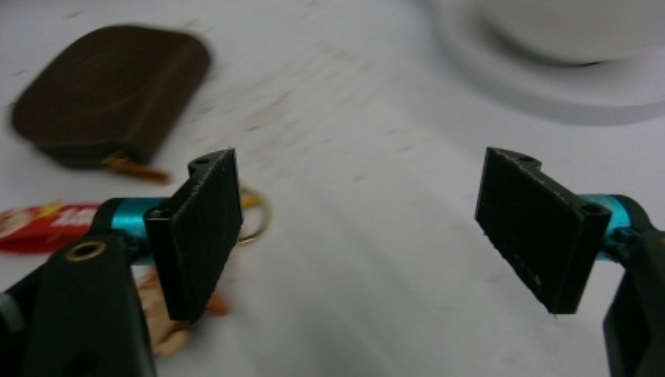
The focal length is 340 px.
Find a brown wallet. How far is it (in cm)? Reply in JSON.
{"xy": [98, 109], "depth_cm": 18.6}
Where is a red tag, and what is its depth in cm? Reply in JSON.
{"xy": [38, 228], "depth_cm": 16.4}
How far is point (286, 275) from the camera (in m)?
0.154
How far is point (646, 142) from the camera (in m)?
0.187
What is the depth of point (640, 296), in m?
0.062
